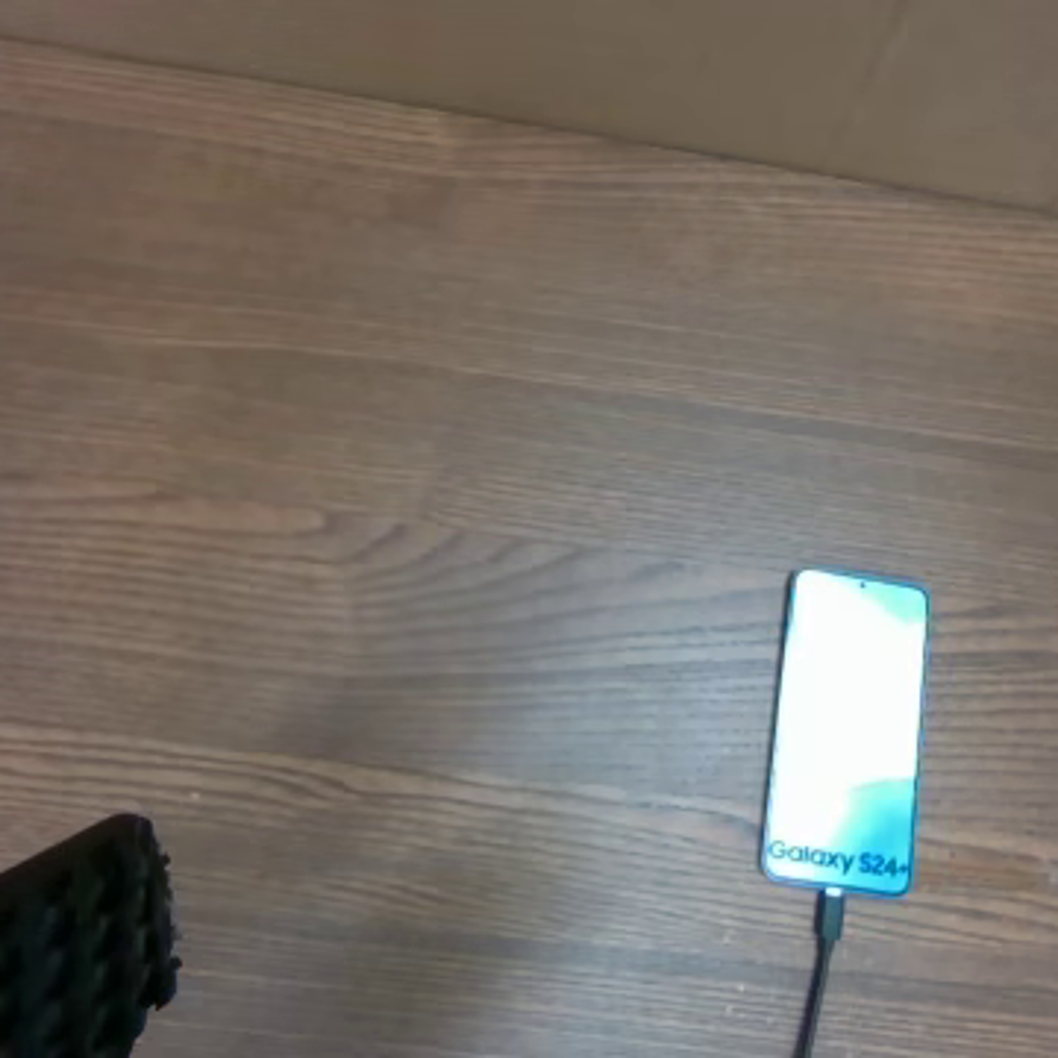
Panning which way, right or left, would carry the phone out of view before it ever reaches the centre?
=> Left
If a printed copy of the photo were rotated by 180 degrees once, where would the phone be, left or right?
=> Left
